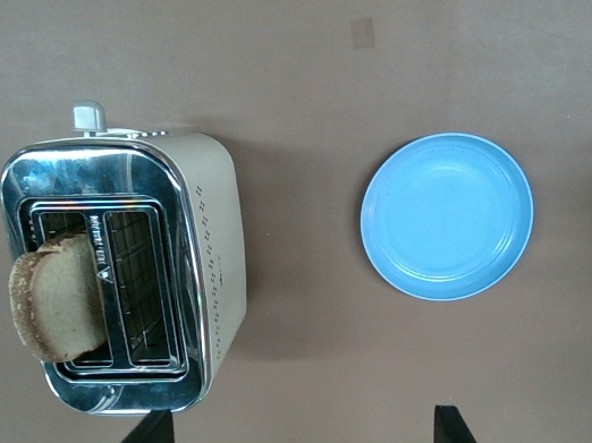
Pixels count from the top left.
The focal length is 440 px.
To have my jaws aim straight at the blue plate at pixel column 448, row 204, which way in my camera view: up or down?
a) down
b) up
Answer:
b
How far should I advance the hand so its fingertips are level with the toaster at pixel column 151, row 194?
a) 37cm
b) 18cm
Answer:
b
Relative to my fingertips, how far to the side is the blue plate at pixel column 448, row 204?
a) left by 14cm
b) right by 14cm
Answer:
b
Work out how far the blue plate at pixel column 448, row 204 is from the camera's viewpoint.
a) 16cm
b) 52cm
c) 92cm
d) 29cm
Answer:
b
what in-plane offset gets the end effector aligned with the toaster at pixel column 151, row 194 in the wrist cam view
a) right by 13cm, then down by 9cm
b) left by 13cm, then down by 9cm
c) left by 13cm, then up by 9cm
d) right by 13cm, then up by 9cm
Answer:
c
